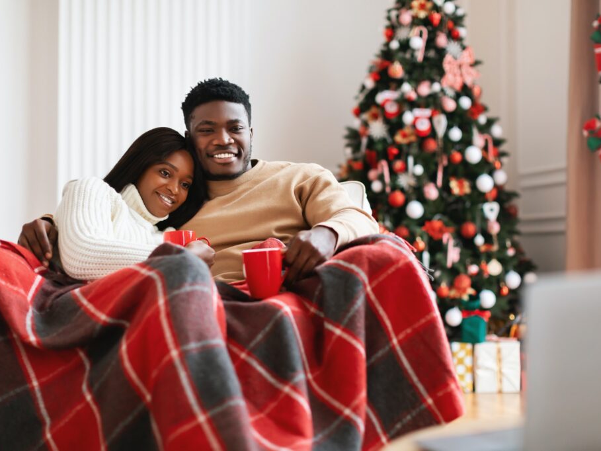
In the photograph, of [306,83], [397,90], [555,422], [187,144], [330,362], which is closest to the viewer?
[555,422]

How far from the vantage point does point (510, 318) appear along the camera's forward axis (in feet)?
9.90

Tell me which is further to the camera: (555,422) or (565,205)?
(565,205)

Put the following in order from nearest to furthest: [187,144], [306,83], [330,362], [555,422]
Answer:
[555,422] < [330,362] < [187,144] < [306,83]

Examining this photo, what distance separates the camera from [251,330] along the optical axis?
4.03 feet

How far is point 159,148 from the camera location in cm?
186

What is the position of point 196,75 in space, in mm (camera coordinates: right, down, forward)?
(-551, -794, 3421)

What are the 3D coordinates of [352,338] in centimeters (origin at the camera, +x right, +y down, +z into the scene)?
(10, 21, 122)

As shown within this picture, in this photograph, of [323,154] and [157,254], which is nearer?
[157,254]

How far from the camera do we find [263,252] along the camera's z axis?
132cm

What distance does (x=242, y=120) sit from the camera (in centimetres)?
198

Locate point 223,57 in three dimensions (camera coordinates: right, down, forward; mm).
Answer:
(-415, -904, 3481)

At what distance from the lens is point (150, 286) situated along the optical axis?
1.14 meters

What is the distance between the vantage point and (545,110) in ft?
11.2

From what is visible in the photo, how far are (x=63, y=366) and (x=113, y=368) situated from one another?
176 mm

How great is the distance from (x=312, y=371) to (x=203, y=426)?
335mm

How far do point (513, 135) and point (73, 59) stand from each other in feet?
7.81

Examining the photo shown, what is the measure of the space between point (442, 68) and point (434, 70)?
0.23 ft

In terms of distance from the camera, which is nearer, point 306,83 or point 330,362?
point 330,362

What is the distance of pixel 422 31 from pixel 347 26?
80cm

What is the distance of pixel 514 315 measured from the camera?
9.94 feet

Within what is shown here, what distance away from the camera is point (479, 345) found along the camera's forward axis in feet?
8.90

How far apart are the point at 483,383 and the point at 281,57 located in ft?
6.80
